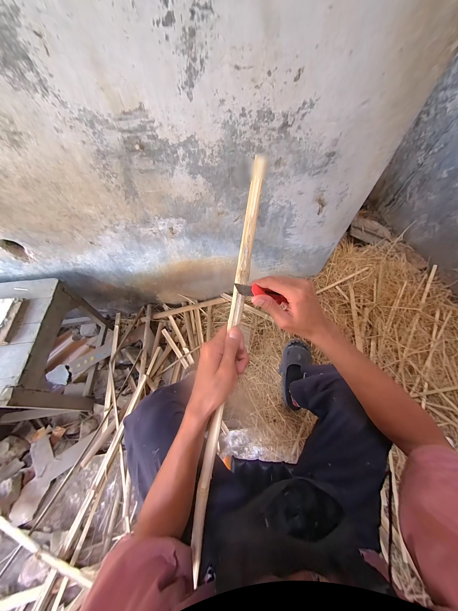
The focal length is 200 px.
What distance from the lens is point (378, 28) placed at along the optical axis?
14.60 inches

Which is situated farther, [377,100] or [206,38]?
[377,100]

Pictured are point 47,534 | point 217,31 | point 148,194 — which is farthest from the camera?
point 47,534

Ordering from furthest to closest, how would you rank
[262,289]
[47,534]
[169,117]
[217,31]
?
[47,534]
[169,117]
[217,31]
[262,289]

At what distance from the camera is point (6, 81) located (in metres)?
0.35

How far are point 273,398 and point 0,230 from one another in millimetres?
1130

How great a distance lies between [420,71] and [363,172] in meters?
0.21

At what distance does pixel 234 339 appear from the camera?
30.7cm

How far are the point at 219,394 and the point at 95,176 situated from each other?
61.7 cm

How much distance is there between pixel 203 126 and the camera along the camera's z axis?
457 mm

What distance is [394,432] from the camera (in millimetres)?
330

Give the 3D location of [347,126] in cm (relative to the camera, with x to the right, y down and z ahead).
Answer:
(30.6, -46.4, 50.6)

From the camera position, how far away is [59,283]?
0.72 meters

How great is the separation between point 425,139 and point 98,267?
1.80 meters

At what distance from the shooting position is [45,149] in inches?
17.67

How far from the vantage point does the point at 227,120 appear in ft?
1.49

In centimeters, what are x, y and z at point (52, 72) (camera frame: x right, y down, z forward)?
(-32.0, -42.4, 35.5)

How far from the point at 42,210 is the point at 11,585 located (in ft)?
3.88

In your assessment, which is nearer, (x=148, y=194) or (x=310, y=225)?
(x=148, y=194)

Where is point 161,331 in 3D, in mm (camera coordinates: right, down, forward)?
(-351, 137, 1020)

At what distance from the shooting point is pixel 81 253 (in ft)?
2.35

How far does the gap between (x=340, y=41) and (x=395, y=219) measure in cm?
129.0

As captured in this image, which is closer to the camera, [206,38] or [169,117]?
[206,38]
